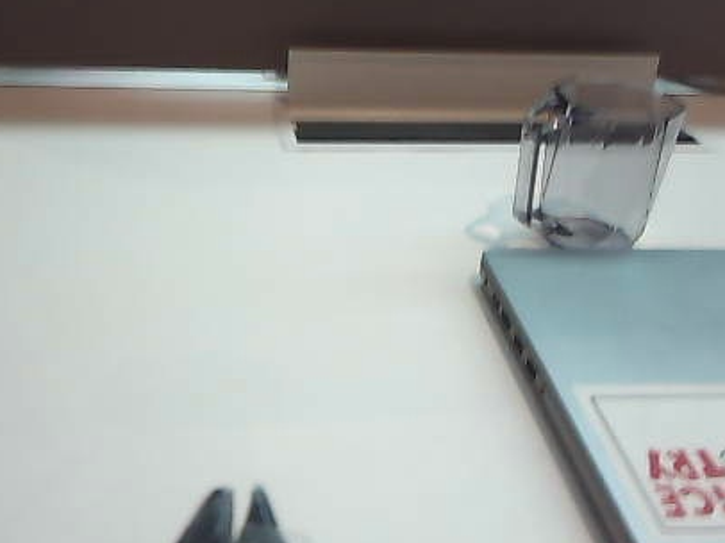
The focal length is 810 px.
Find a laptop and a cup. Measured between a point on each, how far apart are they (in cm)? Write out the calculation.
Laptop: pixel (706, 392), depth ~ 39.3 cm
Cup: pixel (597, 167), depth ~ 51.5 cm
Offset across the image ~ 11.3 cm
Depth offset = 51.5 - 39.3 = 12.2 cm
Straight-line distance = sqrt(offset across the image**2 + depth offset**2) = sqrt(11.3**2 + 12.2**2) = 16.6 cm
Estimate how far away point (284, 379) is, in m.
0.416
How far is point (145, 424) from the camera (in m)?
0.381
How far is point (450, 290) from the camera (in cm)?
50.3
